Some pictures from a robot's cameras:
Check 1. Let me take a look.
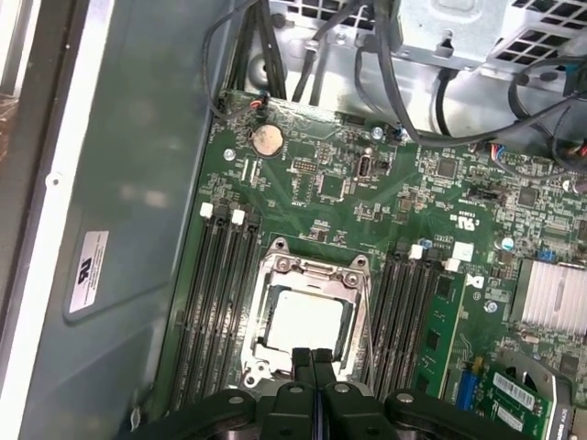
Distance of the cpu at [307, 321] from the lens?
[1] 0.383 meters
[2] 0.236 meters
2
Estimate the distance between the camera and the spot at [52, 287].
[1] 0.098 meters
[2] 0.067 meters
1
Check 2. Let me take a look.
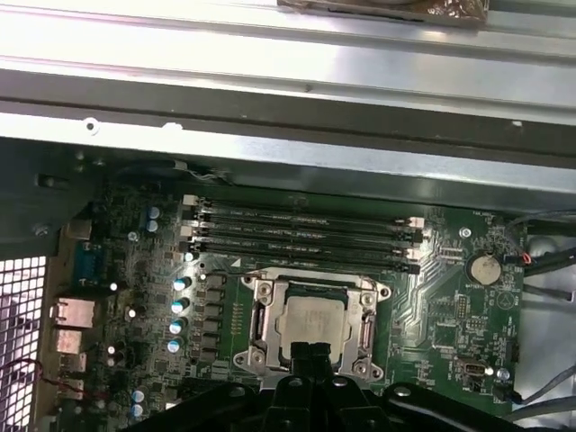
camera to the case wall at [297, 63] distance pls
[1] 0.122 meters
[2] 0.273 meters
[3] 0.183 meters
2
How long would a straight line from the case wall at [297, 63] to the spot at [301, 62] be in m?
0.004 meters
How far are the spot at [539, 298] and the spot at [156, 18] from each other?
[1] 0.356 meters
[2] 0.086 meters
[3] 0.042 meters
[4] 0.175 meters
1
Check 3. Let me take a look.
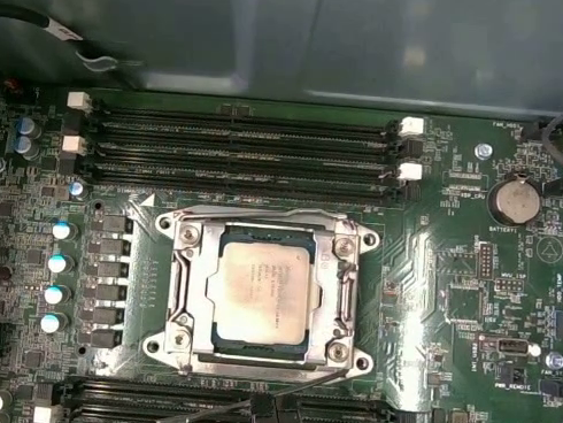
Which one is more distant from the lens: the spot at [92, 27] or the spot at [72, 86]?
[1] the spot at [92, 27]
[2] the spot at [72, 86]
2
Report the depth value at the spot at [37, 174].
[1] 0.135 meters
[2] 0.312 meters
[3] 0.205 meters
3
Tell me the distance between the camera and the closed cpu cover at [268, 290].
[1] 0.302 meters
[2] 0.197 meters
2
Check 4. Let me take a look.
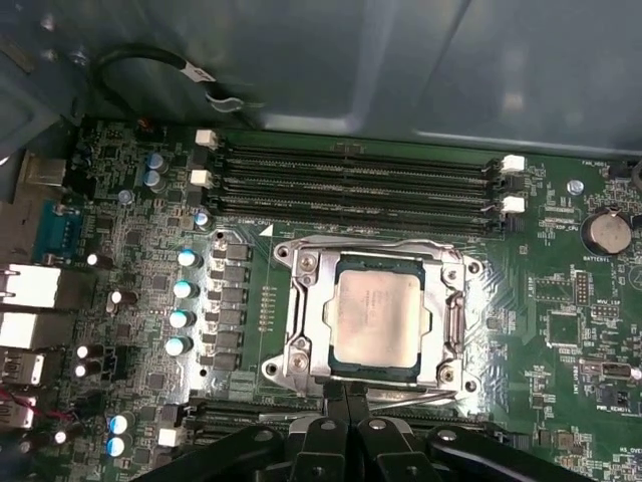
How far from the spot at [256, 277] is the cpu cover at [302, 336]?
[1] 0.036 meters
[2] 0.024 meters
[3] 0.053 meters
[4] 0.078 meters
1
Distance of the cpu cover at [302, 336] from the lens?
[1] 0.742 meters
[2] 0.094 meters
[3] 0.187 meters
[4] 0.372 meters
3
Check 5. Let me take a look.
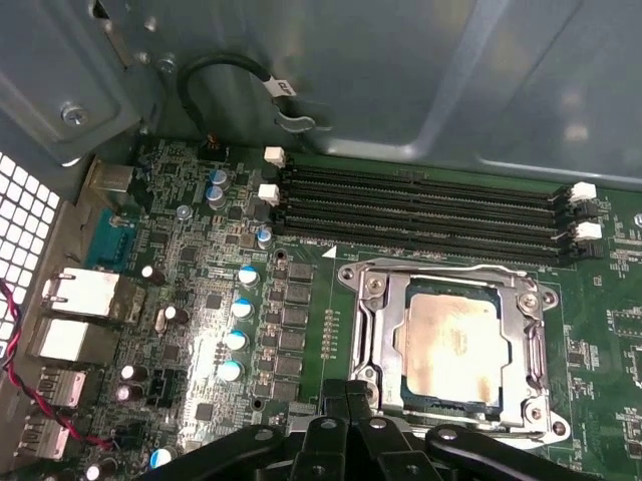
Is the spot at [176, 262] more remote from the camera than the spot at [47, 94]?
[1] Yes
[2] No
1
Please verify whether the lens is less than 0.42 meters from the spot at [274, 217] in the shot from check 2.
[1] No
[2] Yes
2
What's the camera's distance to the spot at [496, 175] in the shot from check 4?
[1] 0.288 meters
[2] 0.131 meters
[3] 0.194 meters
3
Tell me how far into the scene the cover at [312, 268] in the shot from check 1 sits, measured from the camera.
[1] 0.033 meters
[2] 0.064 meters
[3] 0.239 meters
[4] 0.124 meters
3
